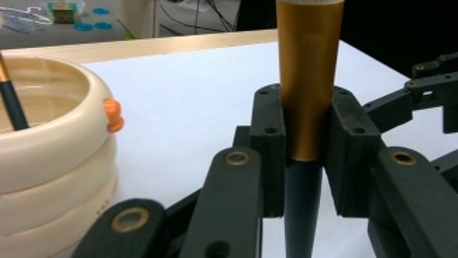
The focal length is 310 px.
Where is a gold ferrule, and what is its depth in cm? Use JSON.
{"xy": [307, 21], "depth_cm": 7.7}
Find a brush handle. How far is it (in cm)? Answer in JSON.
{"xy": [4, 85], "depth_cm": 18.6}
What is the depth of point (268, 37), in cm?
66.7
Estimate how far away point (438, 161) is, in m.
0.151
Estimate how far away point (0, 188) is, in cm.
14.8
